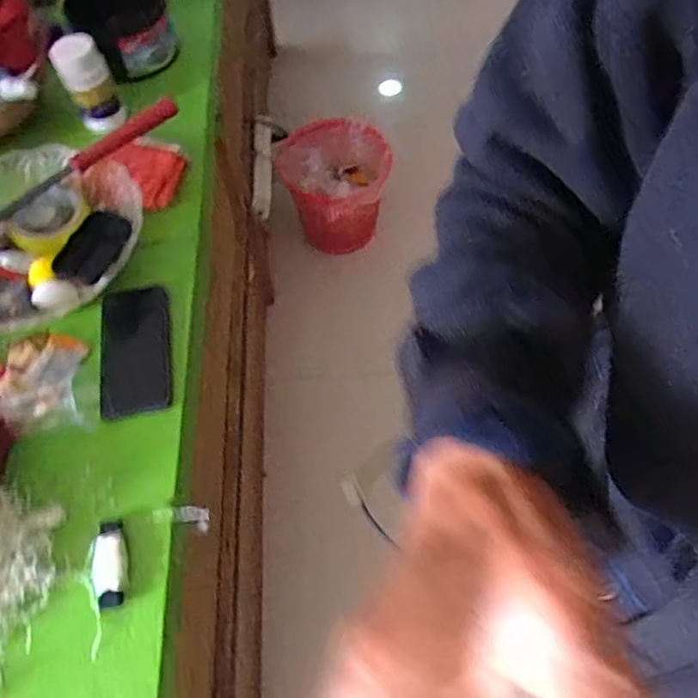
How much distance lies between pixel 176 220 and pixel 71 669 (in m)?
0.517

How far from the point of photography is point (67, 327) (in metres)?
0.723

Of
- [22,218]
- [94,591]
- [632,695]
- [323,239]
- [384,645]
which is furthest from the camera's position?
[323,239]

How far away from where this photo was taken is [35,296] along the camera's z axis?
0.715 m

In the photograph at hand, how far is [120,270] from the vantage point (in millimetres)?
706

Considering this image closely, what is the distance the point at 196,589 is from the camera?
87.9cm

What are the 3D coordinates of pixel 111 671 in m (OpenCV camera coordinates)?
(-0.214, 0.290, 0.545)

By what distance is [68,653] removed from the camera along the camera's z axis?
0.555 meters

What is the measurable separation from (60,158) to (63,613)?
0.585 m

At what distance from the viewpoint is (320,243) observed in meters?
1.573

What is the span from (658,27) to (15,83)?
2.824 ft

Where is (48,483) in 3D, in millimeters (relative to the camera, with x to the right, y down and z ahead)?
(-307, 137, 620)

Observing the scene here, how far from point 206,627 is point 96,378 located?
392mm

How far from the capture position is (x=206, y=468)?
0.953 m

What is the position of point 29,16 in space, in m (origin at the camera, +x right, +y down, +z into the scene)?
(-0.464, -0.483, 0.882)

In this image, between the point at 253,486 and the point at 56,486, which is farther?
the point at 253,486

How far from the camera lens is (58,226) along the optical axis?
2.619 ft

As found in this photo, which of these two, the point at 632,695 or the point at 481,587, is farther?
the point at 481,587

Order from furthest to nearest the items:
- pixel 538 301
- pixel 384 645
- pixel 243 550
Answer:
pixel 243 550 → pixel 538 301 → pixel 384 645

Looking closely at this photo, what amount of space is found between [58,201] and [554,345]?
750mm

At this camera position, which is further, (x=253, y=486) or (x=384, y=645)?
(x=253, y=486)

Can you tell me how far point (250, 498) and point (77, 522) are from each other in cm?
40.5

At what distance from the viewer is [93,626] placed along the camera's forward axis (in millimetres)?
563
